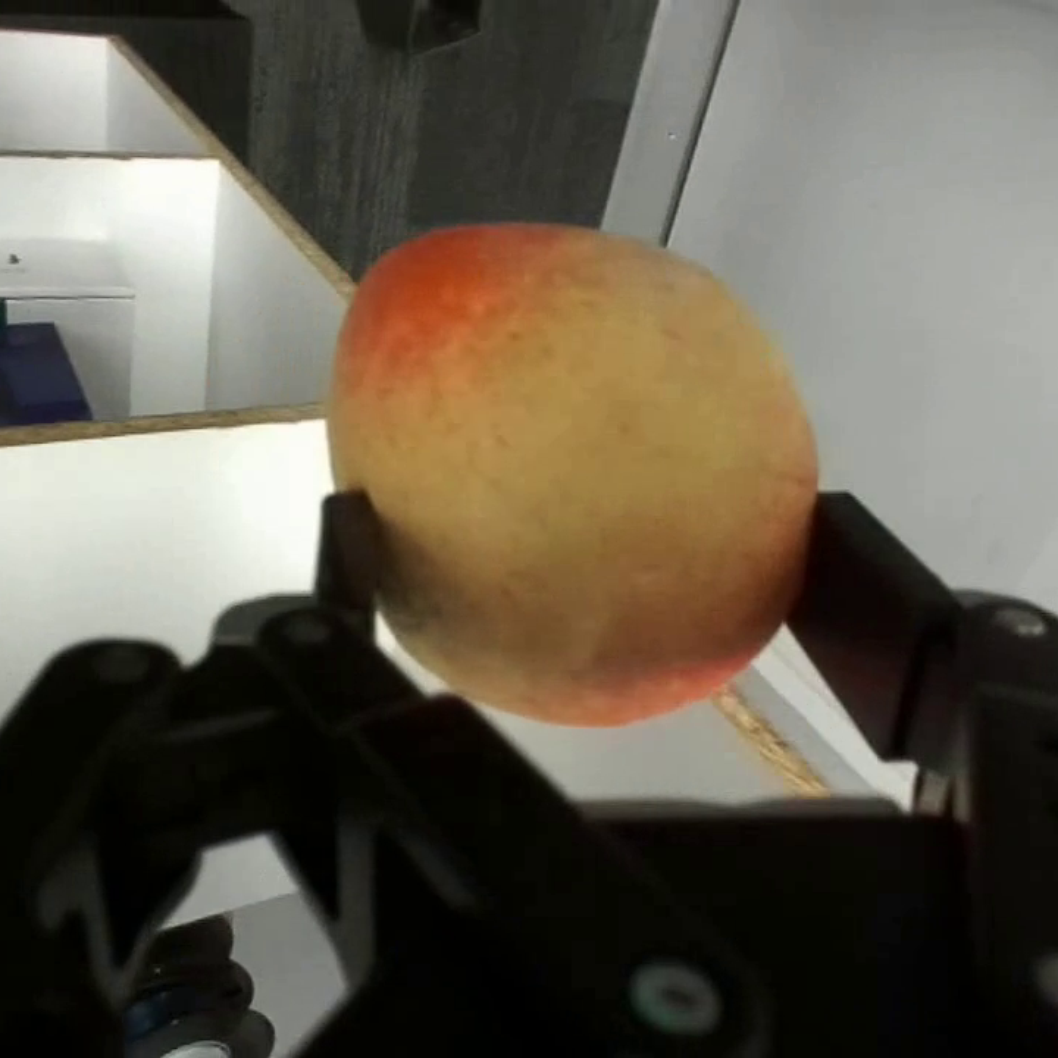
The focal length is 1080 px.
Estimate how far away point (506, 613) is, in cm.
14.9
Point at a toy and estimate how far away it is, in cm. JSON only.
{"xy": [573, 472], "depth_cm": 14.5}
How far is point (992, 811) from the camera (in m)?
0.086
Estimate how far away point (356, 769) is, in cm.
9.4
